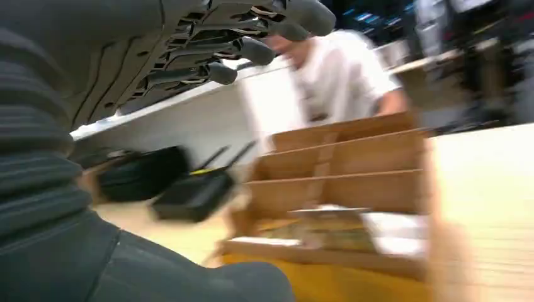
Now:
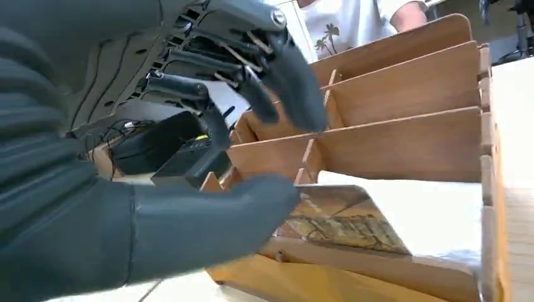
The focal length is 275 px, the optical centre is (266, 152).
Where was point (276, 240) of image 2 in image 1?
[296, 247]
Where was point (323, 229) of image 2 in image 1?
[333, 236]
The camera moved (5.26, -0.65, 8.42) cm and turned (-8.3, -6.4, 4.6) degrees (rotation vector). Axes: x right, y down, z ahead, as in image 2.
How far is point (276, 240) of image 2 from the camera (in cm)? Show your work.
Match in image 1: (296, 247)
Lens distortion: small
With the camera's turn undone = (296, 247) rotated by (8.3, 6.4, -4.6) degrees = (332, 202)
Parallax in x = 332 - 276 = 56 px
Pixels from centre = 332 - 266 = 66 px
Depth = (focal length * move right - pixels from centre * move ahead) / parallax = (275 * 5.26 - 66 * 8.42) / 56 = (1446.5 - 555.72) / 56 = 890.78 / 56 = 15.9 cm
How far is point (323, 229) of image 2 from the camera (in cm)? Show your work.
Match in image 1: (333, 236)
Lens distortion: small
With the camera's turn undone = (333, 236) rotated by (8.3, 6.4, -4.6) degrees = (369, 189)
Parallax in x = 369 - 323 = 46 px
Pixels from centre = 369 - 266 = 103 px
Depth = (focal length * move right - pixels from centre * move ahead) / parallax = (275 * 5.26 - 103 * 8.42) / 46 = (1446.5 - 867.26) / 46 = 579.24 / 46 = 12.6 cm
